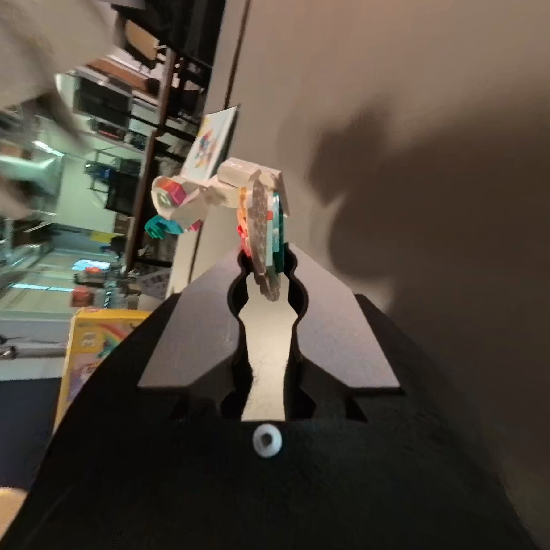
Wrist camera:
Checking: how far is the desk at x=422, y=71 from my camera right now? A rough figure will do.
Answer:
0.12 m
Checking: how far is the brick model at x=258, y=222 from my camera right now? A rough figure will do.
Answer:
0.12 m
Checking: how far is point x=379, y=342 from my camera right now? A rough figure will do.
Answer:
0.08 m
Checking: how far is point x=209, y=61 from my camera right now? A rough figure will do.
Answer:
1.61 m
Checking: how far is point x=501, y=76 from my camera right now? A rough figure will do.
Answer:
0.09 m
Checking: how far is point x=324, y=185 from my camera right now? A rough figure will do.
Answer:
0.17 m
